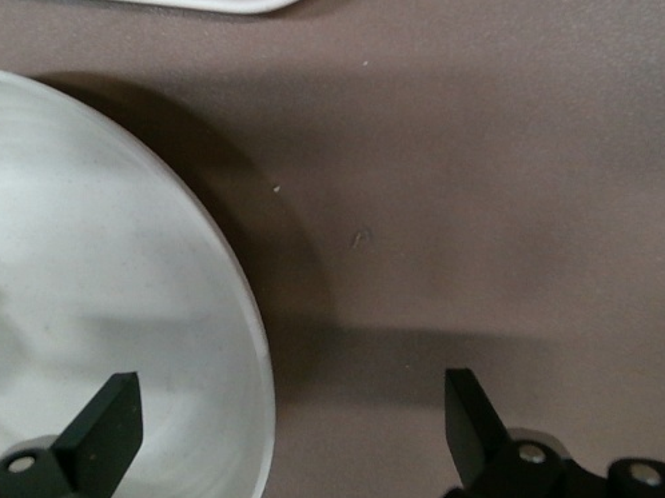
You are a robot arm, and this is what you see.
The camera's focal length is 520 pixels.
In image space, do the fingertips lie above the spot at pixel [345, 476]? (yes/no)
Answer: yes
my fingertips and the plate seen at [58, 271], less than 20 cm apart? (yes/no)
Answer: yes
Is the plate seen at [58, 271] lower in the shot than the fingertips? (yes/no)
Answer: no
